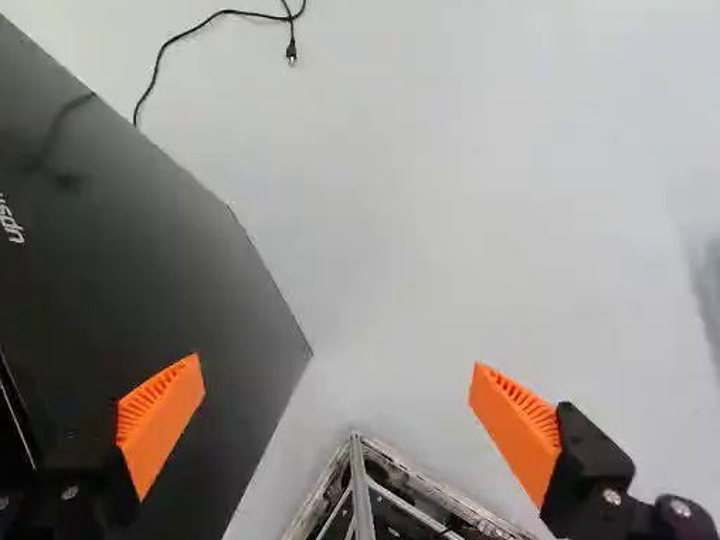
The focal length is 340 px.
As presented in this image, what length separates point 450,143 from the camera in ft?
3.277

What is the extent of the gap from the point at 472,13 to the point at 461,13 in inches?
1.29

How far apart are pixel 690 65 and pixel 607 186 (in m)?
0.465

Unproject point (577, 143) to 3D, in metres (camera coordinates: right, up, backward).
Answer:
(0.613, 0.352, -1.022)

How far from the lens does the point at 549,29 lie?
1.053m

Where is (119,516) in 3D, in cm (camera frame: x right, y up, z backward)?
(-8.2, -8.4, -10.4)

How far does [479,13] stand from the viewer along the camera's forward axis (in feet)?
3.428

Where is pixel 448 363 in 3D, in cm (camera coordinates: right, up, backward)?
(24.2, -25.8, -92.9)

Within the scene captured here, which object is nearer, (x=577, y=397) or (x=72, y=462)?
(x=72, y=462)

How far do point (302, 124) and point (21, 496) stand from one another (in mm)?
1006

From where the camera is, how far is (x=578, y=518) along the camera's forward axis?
3.86 inches

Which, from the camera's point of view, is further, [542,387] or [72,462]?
[542,387]

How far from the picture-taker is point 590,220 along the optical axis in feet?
3.283

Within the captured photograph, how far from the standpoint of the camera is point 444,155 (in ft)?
3.262

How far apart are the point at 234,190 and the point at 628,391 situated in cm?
122.4

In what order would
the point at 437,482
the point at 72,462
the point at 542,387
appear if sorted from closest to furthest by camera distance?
the point at 72,462
the point at 437,482
the point at 542,387

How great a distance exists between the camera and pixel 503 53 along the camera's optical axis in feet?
3.402

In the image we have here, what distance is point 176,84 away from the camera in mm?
966

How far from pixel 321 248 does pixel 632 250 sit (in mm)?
873

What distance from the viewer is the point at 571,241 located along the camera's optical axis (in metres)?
0.991

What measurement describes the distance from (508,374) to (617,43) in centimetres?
101.3

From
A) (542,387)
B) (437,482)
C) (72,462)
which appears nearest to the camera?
(72,462)

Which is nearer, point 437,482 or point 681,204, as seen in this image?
point 437,482
